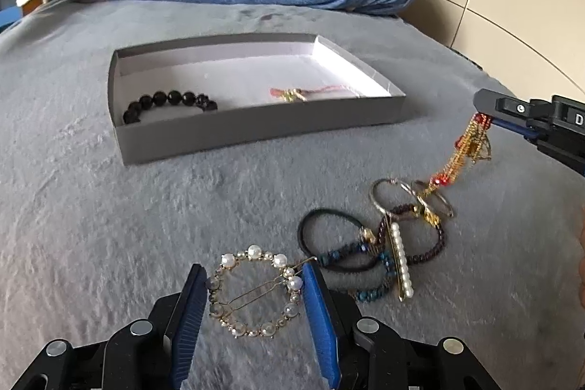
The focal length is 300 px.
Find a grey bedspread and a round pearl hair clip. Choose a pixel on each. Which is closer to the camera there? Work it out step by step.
Grey bedspread: at (20, 236), depth: about 15.3 cm
Round pearl hair clip: at (222, 311), depth: about 11.9 cm
Depths: 11.9 < 15.3
Closer: round pearl hair clip
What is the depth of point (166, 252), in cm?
16.5
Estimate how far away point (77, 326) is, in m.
0.125
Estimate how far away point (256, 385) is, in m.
0.120
